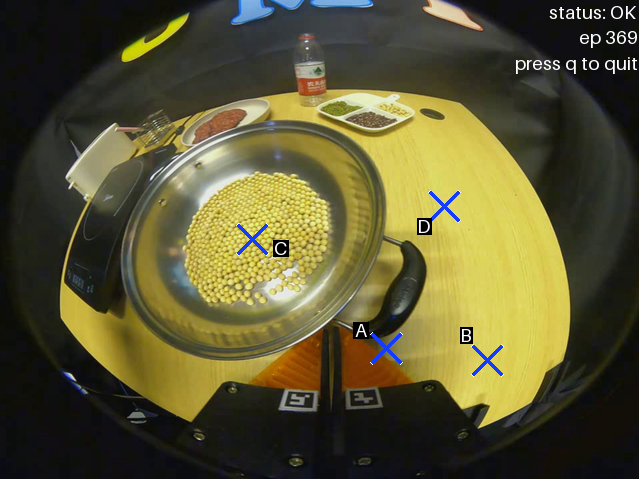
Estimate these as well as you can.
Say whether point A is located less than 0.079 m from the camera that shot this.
nope

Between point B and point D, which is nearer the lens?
point B

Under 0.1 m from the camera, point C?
nope

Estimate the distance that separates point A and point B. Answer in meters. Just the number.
0.117

